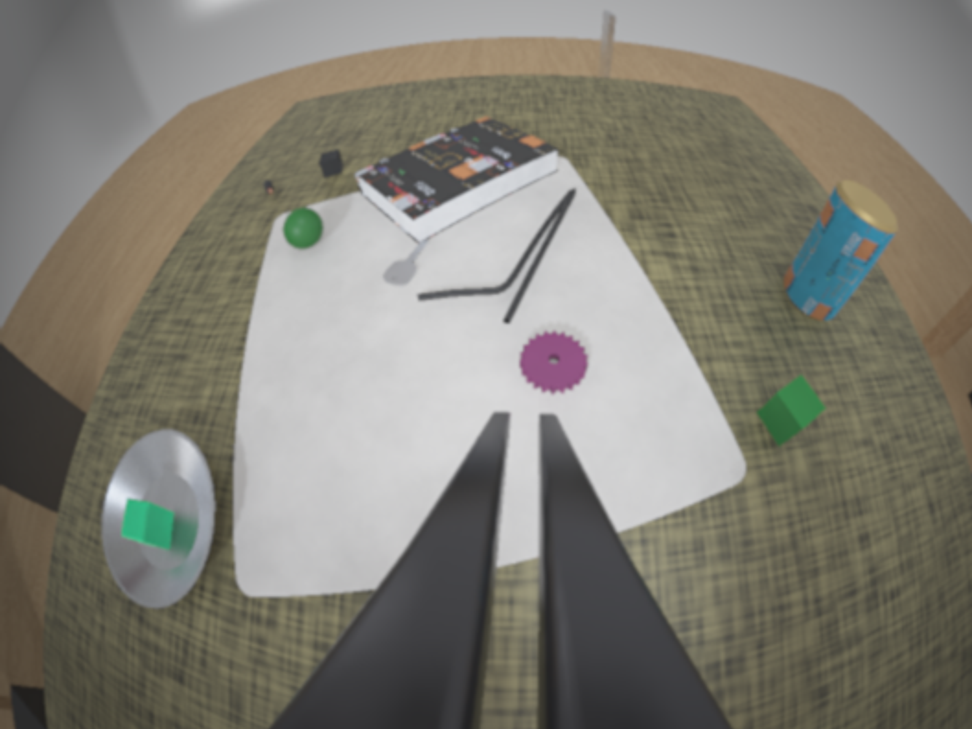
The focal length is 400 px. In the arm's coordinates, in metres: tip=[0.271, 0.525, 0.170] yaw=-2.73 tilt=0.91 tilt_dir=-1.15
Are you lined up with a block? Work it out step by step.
Block: pixel (790, 411)
Going straight down, the gripper lands at: (523, 519)
Offset right in the picture ≈ 0.179 m
Offset up in the picture ≈ 0.056 m
Picture right, in the arm's axes = (cos(yaw), sin(yaw)) = (cos(-2.73), sin(-2.73)) = (-0.916, -0.400)
Picture up, in the arm's axes = (-sin(yaw), cos(yaw)) = (0.400, -0.916)
Move = offset right × picture right + offset up × picture up = 0.179 × (-0.916, -0.400) + 0.056 × (0.400, -0.916) = (-0.142, -0.123) m
Goal = tip + move = (0.271, 0.525) + (-0.142, -0.123) = (0.129, 0.402) m
Length of the move = √((-0.142)² + (-0.123)²) = 0.188 m
Lined up (within 0.02 m)? 0.188 ≥ 0.02, so no
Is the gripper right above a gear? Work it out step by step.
Gear: pixel (553, 372)
Going straight down, the gripper lands at: (523, 519)
Offset right in the picture ≈ 0.016 m
Offset up in the picture ≈ 0.098 m
Picture right, in the arm's axes = (cos(yaw), sin(yaw)) = (cos(-2.73), sin(-2.73)) = (-0.916, -0.400)
Picture up, in the arm's axes = (-sin(yaw), cos(yaw)) = (0.400, -0.916)
Move = offset right × picture right + offset up × picture up = 0.016 × (-0.916, -0.400) + 0.098 × (0.400, -0.916) = (0.025, -0.096) m
Goal = tip + move = (0.271, 0.525) + (0.025, -0.096) = (0.296, 0.429) m
Length of the move = √(0.025² + (-0.096)²) = 0.099 m
Lined up (within 0.02 m)? 0.099 ≥ 0.02, so no
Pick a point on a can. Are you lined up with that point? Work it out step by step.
Can: pixel (840, 251)
Going straight down, the gripper lands at: (523, 519)
Offset right in the picture ≈ 0.254 m
Offset up in the picture ≈ 0.171 m
Picture right, in the arm's axes = (cos(yaw), sin(yaw)) = (cos(-2.73), sin(-2.73)) = (-0.916, -0.400)
Picture up, in the arm's axes = (-sin(yaw), cos(yaw)) = (0.400, -0.916)
Move = offset right × picture right + offset up × picture up = 0.254 × (-0.916, -0.400) + 0.171 × (0.400, -0.916) = (-0.164, -0.258) m
Goal = tip + move = (0.271, 0.525) + (-0.164, -0.258) = (0.107, 0.267) m
Length of the move = √((-0.164)² + (-0.258)²) = 0.306 m
Lined up (within 0.02 m)? 0.306 ≥ 0.02, so no
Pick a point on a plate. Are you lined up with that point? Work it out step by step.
Plate: pixel (183, 494)
Going straight down, the gripper lands at: (523, 519)
Offset right in the picture ≈ -0.258 m
Offset up in the picture ≈ -0.024 m, ignoring height (the point only appears above the landing spot because of the viewpoint)
Picture right, in the arm's axes = (cos(yaw), sin(yaw)) = (cos(-2.73), sin(-2.73)) = (-0.916, -0.400)
Picture up, in the arm's axes = (-sin(yaw), cos(yaw)) = (0.400, -0.916)
Move = offset right × picture right + offset up × picture up = -0.258 × (-0.916, -0.400) + (-0.024) × (0.400, -0.916) = (0.227, 0.125) m
Goal = tip + move = (0.271, 0.525) + (0.227, 0.125) = (0.498, 0.650) m
Length of the move = √(0.227² + 0.125²) = 0.259 m
Lined up (within 0.02 m)? 0.259 ≥ 0.02, so no
